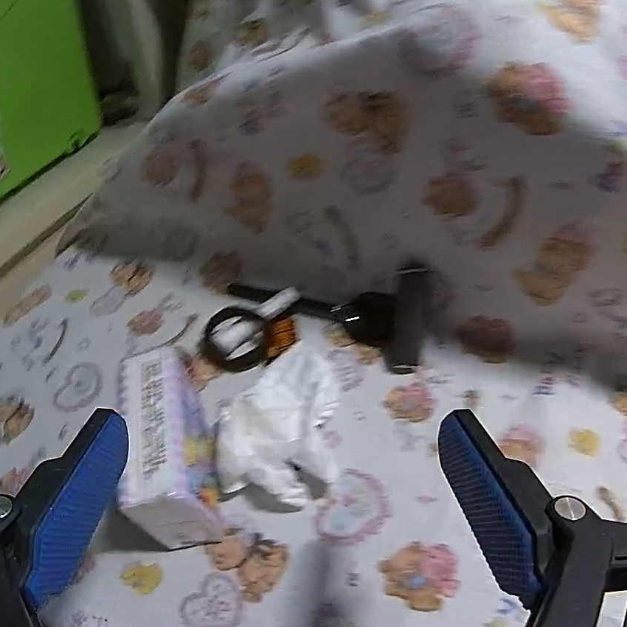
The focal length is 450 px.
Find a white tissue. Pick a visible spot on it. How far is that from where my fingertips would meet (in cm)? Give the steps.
Where the fingertips would meet: pixel (288, 416), depth ≈ 12.9 cm
White tissue: pixel (270, 431), depth ≈ 19.3 cm
Ahead = object depth − fingertip depth = 19.3 − 12.9 = 6.4 cm
Right of the fingertips ≈ -0.7 cm
Down from the fingertips ≈ 2.5 cm
Total distance = √(ahead² + right² + down²) = √(6.4² + (-0.7)² + 2.5²) = 6.9 cm
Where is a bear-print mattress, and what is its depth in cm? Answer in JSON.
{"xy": [524, 45], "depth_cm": 14.2}
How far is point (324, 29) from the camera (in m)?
0.25
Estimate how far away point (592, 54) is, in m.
0.14
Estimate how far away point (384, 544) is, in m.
0.16
